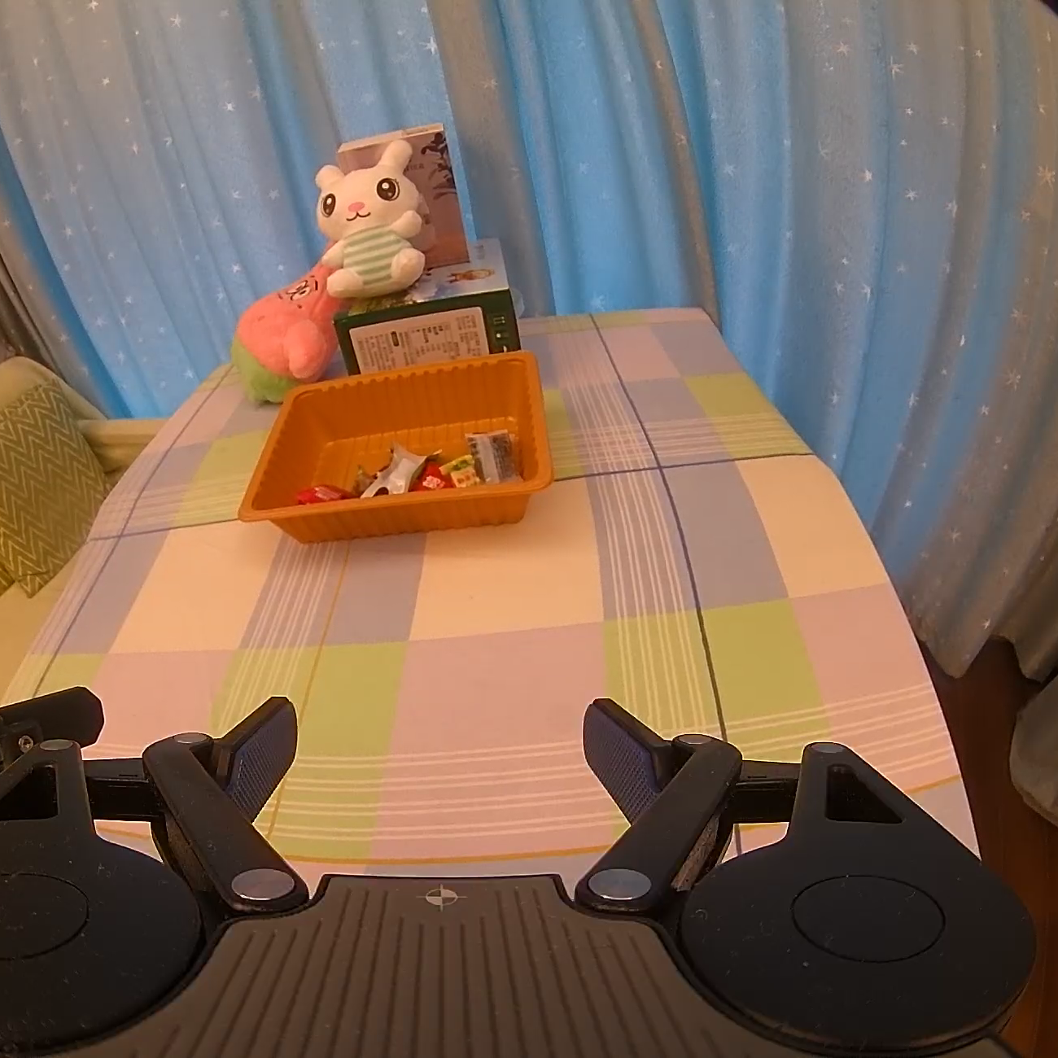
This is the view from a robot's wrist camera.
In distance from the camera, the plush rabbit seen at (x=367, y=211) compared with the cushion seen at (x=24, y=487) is closer.
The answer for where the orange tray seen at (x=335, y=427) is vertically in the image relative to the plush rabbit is down.
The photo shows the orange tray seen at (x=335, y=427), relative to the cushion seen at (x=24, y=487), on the right.
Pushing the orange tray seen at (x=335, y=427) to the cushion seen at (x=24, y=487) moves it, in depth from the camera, farther
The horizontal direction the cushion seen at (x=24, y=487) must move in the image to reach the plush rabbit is right.
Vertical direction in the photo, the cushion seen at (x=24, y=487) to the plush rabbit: up.
